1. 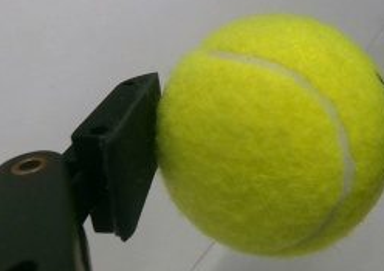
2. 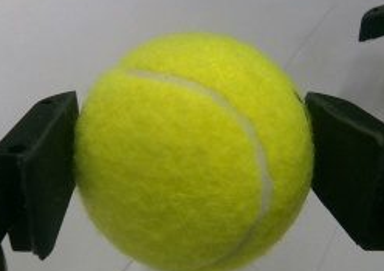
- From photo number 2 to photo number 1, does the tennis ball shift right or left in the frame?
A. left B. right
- B
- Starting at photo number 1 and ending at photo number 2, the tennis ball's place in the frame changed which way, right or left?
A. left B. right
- A
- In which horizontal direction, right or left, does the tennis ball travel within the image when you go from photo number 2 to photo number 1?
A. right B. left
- A
